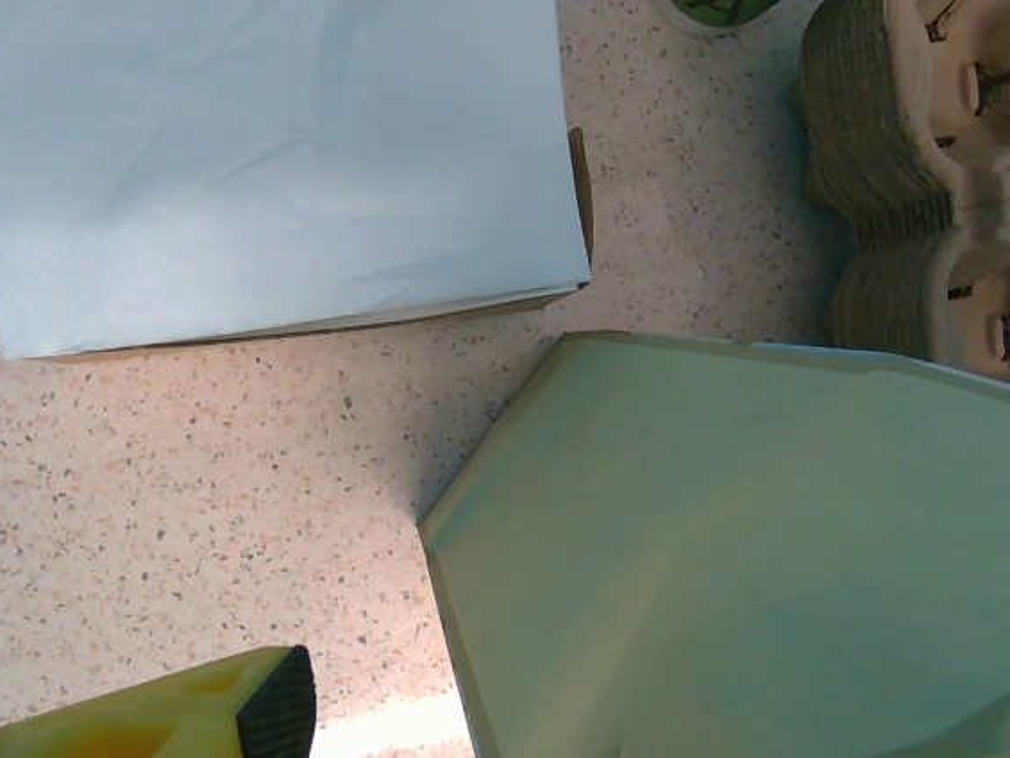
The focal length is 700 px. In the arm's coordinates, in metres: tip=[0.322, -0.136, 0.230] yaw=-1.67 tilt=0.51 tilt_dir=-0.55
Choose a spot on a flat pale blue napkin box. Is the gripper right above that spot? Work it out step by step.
Flat pale blue napkin box: pixel (267, 161)
Spot straight below the gripper: (376, 496)
Error right in the picture ≈ -0.041 m
Error up in the picture ≈ 0.122 m
Picture right, in the arm's axes = (cos(yaw), sin(yaw)) = (cos(-1.67), sin(-1.67)) = (-0.099, -0.995)
Picture up, in the arm's axes = (-sin(yaw), cos(yaw)) = (0.995, -0.099)
Move = error right × picture right + error up × picture up = -0.041 × (-0.099, -0.995) + 0.122 × (0.995, -0.099) = (0.125, 0.029) m
New position = tip + move = (0.322, -0.136) + (0.125, 0.029) = (0.447, -0.107) m
Length of the move = √(0.125² + 0.029²) = 0.128 m
Lined up (within 0.02 m)? 0.128 ≥ 0.02, so no
